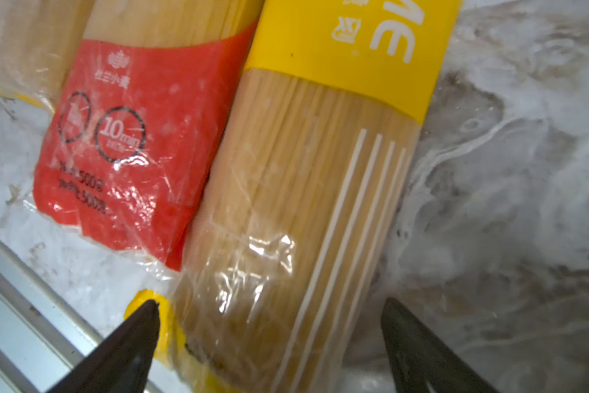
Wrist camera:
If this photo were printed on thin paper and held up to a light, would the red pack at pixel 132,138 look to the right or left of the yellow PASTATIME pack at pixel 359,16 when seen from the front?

Left.

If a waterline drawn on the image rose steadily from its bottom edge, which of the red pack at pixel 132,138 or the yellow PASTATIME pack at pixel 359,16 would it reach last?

The yellow PASTATIME pack.

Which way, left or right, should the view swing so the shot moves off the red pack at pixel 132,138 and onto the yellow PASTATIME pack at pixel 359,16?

Right.

